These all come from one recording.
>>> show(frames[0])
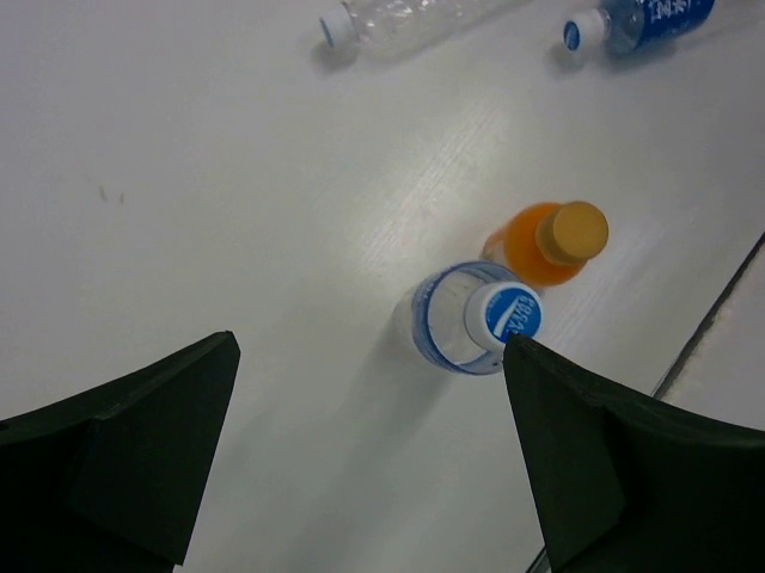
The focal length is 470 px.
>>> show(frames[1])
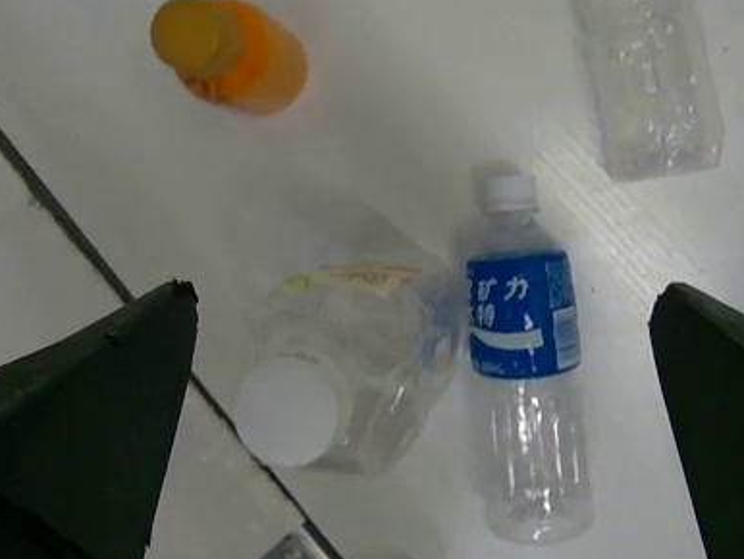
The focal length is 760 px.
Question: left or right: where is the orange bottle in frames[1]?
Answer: Left.

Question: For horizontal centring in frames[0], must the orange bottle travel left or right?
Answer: Left.

